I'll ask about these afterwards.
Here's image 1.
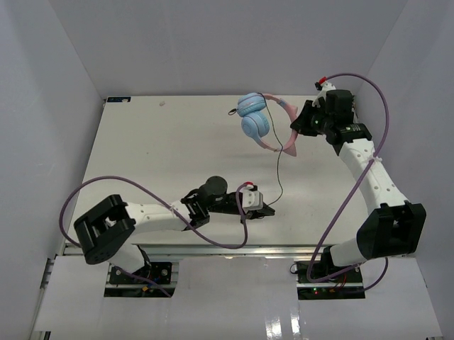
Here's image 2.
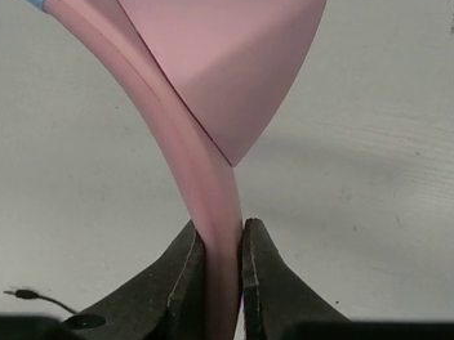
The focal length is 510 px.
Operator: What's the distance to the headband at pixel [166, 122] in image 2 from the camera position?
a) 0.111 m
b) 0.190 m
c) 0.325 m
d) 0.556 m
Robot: a) 0.111 m
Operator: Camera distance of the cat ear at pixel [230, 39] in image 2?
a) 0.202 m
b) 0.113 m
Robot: b) 0.113 m
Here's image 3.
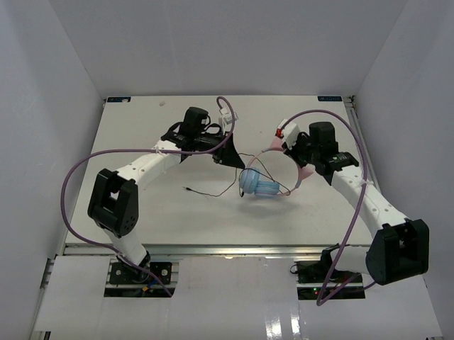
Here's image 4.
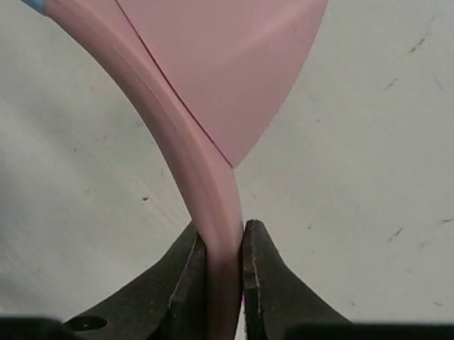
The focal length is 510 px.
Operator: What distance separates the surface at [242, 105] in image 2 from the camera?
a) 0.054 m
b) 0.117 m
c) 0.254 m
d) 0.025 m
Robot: b) 0.117 m
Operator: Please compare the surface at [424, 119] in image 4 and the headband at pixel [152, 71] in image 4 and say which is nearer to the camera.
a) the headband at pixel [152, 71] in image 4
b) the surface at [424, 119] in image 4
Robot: a) the headband at pixel [152, 71] in image 4
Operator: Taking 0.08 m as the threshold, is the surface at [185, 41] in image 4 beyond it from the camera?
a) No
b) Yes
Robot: b) Yes
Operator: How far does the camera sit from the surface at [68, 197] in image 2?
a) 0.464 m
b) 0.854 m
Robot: a) 0.464 m
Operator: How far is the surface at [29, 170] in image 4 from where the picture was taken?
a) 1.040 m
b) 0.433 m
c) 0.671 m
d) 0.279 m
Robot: d) 0.279 m
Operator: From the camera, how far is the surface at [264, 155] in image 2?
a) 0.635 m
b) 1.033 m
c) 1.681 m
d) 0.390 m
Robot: d) 0.390 m
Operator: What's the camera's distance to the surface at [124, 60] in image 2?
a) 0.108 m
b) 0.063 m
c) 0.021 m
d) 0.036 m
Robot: a) 0.108 m
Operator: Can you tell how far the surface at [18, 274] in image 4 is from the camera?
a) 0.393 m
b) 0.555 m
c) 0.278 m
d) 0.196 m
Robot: c) 0.278 m
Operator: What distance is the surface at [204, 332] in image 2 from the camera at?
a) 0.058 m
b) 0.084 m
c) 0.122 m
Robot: c) 0.122 m
